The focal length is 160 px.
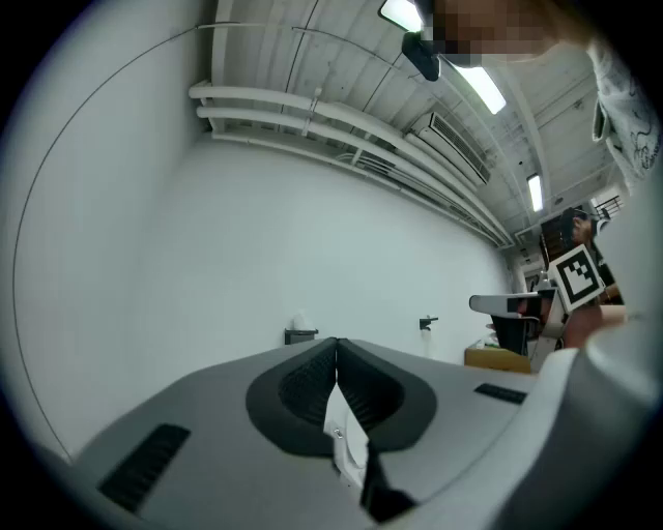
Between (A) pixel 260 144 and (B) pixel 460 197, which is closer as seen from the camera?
(A) pixel 260 144

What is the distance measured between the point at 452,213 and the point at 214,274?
2.795 meters

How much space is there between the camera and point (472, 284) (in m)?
1.835

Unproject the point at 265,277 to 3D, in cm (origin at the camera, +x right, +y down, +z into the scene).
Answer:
(-39.7, 8.2, 87.7)

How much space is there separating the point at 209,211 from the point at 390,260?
55.05 inches

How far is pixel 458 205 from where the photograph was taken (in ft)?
6.053

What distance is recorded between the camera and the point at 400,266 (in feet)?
4.305

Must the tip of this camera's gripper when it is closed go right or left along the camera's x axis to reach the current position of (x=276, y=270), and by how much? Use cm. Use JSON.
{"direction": "left", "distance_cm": 35.3}

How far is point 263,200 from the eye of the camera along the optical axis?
39.57 inches

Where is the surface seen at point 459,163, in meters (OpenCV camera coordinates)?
(1.387, -1.113, 1.258)

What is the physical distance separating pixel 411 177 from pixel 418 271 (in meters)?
1.044

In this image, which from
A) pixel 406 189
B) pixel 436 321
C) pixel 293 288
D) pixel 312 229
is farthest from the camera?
pixel 406 189

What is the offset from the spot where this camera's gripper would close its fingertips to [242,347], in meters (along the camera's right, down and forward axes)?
(-0.499, 0.402, 0.614)

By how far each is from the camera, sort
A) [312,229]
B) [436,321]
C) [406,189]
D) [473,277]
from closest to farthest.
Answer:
[312,229]
[436,321]
[406,189]
[473,277]

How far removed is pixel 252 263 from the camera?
870mm

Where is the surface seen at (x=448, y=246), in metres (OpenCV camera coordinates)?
(1.496, -0.224, 1.764)

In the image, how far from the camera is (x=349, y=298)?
1045mm

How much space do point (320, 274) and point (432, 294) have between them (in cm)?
115.9

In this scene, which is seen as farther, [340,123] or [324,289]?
[340,123]

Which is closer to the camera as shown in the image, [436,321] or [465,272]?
[436,321]

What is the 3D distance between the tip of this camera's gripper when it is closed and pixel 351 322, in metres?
0.963

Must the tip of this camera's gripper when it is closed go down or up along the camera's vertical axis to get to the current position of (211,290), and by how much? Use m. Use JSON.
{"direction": "down", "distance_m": 0.094}

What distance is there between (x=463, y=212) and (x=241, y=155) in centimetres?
298.9

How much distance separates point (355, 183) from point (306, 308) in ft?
3.996

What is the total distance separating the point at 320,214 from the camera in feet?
3.761

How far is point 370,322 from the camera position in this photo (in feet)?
3.456

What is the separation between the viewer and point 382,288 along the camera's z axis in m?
1.176
